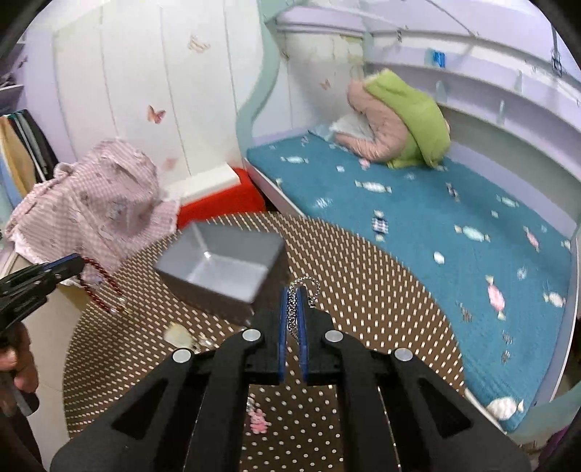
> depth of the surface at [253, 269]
30.9 cm
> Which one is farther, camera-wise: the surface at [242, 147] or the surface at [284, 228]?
The surface at [242, 147]
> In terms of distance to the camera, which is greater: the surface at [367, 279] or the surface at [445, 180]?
The surface at [445, 180]
